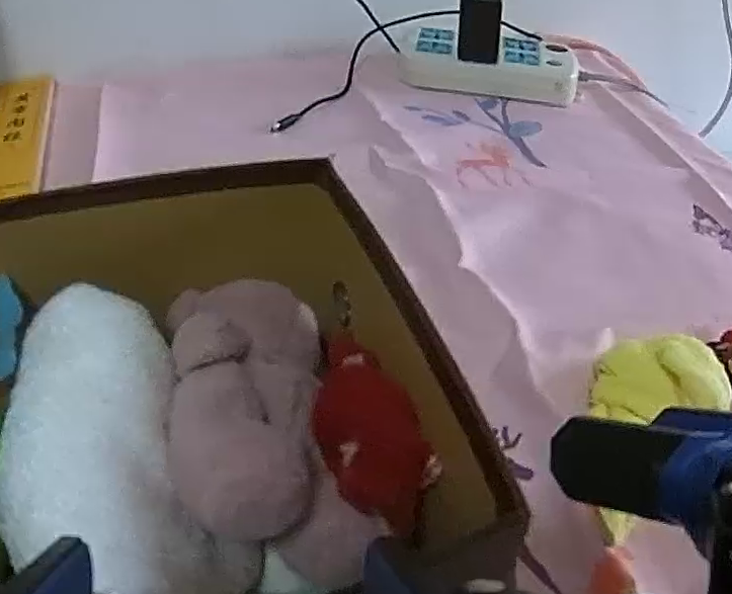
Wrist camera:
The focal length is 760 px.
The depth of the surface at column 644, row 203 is 53.7 cm.
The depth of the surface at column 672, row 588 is 28.7 cm.
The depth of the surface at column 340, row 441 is 25.0 cm.
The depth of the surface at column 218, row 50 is 69.8 cm.
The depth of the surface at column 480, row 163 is 56.3 cm.
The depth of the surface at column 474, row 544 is 17.6 cm.
